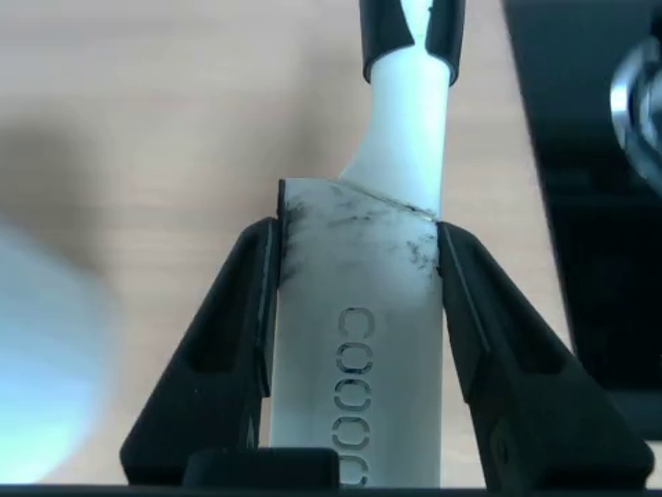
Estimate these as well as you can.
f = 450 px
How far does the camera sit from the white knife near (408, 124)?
It's about 5.4 in away.
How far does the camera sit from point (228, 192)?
It's about 15.7 in away.
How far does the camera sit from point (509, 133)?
It's about 16.6 in away.
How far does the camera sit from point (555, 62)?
It's about 18.2 in away.
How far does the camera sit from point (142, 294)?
It's about 14.0 in away.
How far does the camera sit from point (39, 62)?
It's about 19.4 in away.
